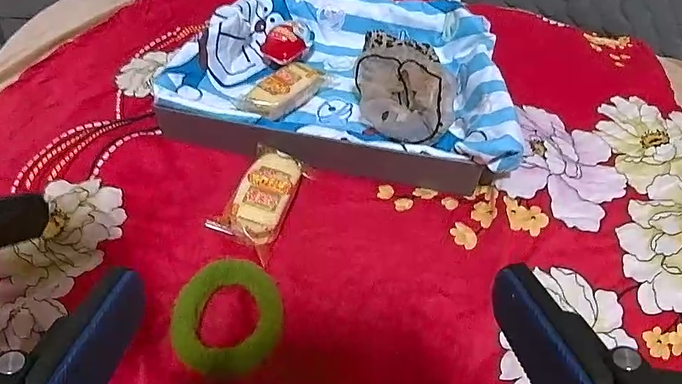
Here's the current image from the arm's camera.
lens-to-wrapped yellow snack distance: 32.5 cm
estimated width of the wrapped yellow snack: 4.5 cm
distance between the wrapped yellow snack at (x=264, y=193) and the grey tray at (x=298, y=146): 5.9 cm
